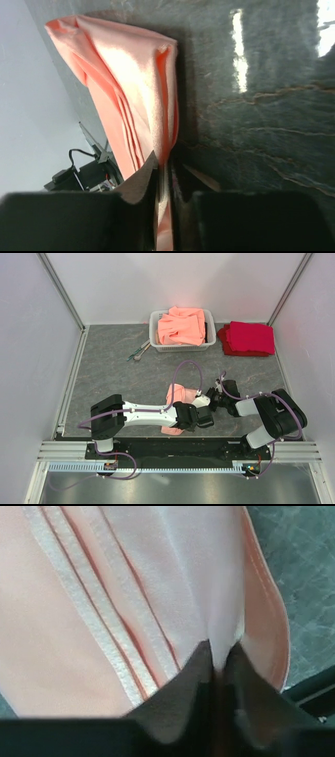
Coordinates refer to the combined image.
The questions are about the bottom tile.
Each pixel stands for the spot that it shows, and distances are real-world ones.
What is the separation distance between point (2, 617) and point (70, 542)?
0.052m

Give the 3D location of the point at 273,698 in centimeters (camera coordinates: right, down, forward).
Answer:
(2.5, 1.6, 9.3)

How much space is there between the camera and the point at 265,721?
3.10 inches

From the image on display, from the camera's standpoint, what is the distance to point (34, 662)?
7.84 inches

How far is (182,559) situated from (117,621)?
1.61 inches

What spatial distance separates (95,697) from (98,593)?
0.178 ft

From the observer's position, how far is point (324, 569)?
16.2 centimetres

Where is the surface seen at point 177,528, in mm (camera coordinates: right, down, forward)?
(4, -40, 155)

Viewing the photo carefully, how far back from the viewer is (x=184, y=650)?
0.174 meters

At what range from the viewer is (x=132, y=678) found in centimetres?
18.8

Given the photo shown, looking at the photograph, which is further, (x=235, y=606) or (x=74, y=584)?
(x=74, y=584)

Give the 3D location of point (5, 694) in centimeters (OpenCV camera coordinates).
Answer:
(-8.1, 3.1, 21.7)

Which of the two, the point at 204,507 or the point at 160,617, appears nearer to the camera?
the point at 204,507

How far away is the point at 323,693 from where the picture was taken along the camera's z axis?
192 millimetres

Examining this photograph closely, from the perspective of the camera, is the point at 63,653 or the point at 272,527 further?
the point at 63,653

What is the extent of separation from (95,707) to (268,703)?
128mm

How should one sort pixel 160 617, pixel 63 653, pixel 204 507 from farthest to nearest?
pixel 63 653, pixel 160 617, pixel 204 507

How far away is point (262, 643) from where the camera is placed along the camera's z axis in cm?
17.3

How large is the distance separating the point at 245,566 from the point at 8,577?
0.335 feet

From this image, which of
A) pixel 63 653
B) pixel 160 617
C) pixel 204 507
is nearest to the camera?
pixel 204 507

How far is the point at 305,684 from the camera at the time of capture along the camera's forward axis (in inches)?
7.48

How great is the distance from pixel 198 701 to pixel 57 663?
4.68 inches

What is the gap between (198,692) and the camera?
0.321 feet
